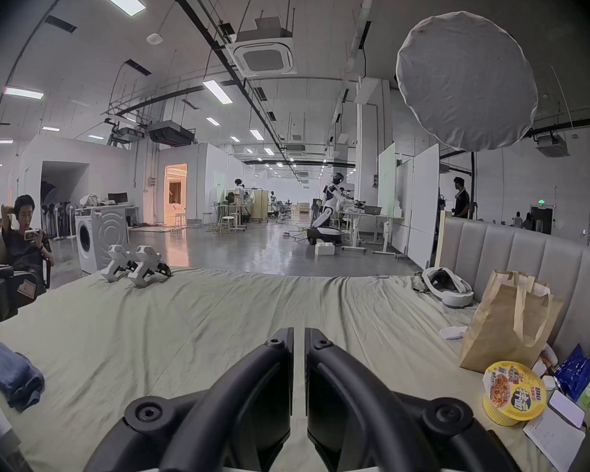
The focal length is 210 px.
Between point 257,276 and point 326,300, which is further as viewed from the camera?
point 257,276

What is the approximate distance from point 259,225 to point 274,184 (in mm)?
1604

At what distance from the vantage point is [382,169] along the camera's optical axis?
13.525 feet

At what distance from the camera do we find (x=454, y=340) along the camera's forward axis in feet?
1.458

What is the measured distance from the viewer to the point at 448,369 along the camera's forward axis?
1.120 ft

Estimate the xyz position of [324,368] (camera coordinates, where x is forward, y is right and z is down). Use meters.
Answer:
(0.069, 0.011, 0.051)

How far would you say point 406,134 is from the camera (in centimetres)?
587.4

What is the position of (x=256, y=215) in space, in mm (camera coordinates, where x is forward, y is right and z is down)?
(6987, -1323, -719)

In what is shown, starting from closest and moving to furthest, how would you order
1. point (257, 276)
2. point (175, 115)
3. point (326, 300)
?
point (326, 300) → point (257, 276) → point (175, 115)

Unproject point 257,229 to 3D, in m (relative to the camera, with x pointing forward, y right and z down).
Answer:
(6.078, -1.116, -0.193)

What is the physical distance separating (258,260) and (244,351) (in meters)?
2.761

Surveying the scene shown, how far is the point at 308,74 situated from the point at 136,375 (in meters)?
6.942

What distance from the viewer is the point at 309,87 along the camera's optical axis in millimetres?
5568

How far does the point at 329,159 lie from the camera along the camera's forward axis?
704.9 cm

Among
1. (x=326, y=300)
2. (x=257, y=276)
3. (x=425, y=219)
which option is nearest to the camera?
(x=326, y=300)

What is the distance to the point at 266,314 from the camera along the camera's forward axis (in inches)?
25.56

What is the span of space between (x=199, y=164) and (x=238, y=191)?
189.7 centimetres

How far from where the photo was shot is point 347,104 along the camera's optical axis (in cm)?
584.4

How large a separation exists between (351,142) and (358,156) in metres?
1.403

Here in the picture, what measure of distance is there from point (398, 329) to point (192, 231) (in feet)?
19.770

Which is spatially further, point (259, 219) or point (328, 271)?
point (259, 219)

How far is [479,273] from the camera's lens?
2.134 feet
